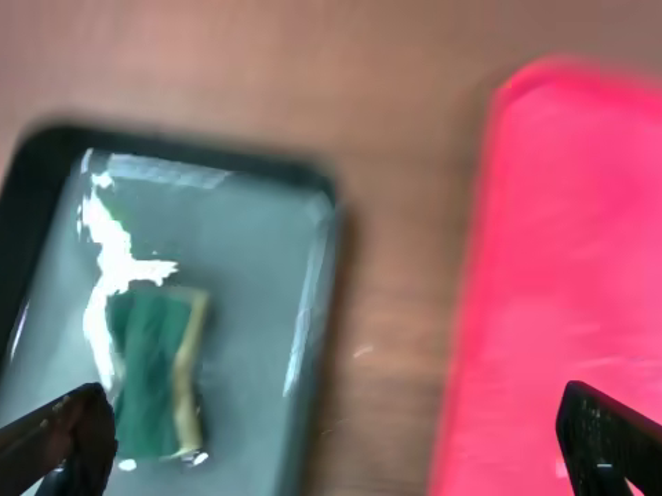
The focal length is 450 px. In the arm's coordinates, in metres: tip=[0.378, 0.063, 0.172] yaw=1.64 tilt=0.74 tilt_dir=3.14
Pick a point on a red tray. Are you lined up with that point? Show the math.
Red tray: pixel (618, 298)
Where the gripper would land if it went straight down: (314, 388)
Gap right in the picture ≈ 0.197 m
Gap up in the picture ≈ 0.056 m
Picture right, in the arm's axes = (cos(yaw), sin(yaw)) = (cos(1.64), sin(1.64)) = (-0.069, 0.998)
Picture up, in the arm's axes = (-sin(yaw), cos(yaw)) = (-0.998, -0.069)
Move = gap right * picture right + gap up * picture up = 0.197 * (-0.069, 0.998) + 0.056 * (-0.998, -0.069) = (-0.069, 0.193) m
New position = tip + move = (0.378, 0.063) + (-0.069, 0.193) = (0.309, 0.256) m
Length of the move = sqrt((-0.069)^2 + 0.193^2) = 0.205 m
Lined up (within 0.02 m)? 0.205 >= 0.02, so no
